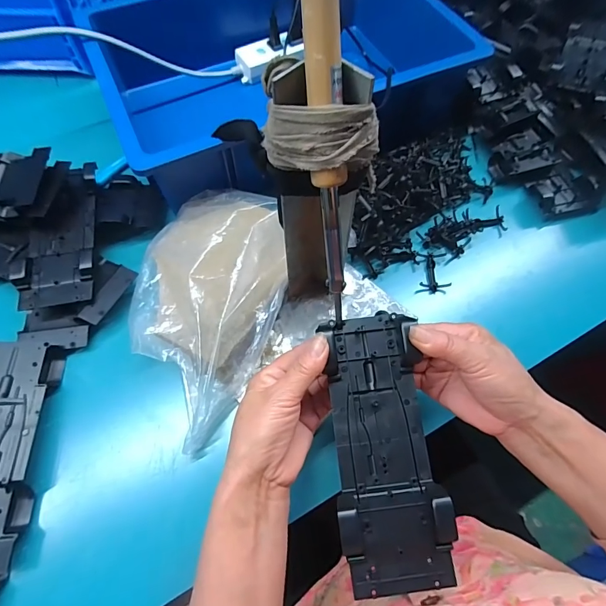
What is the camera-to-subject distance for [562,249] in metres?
0.468

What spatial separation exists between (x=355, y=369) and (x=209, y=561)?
169 millimetres

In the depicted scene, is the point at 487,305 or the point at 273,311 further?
the point at 487,305

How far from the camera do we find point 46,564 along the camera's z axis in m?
0.326

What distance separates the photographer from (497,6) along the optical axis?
0.582 m

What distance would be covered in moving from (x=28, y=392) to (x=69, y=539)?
0.137m

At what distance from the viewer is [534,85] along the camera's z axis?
53.6 centimetres

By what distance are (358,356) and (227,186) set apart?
26.6 cm

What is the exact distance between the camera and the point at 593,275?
17.33 inches

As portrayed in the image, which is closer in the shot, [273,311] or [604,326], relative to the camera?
[273,311]

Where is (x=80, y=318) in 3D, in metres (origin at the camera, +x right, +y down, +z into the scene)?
(-0.231, 0.016, 0.394)

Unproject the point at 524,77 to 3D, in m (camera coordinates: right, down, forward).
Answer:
(0.310, -0.316, 0.533)

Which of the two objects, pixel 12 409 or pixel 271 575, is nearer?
pixel 271 575

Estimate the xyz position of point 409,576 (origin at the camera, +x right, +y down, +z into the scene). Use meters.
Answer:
(0.074, 0.190, 0.264)

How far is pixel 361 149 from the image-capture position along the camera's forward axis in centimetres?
23.1

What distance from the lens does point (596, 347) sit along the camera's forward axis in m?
1.096

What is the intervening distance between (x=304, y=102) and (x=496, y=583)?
351 mm

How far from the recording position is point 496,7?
1.915ft

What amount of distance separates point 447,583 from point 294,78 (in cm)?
34.0

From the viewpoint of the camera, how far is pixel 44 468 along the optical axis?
35.1 cm

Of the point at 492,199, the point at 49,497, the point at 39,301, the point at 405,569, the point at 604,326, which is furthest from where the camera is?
the point at 604,326

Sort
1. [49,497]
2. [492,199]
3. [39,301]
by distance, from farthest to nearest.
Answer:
[492,199] → [39,301] → [49,497]

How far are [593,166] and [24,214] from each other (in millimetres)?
664
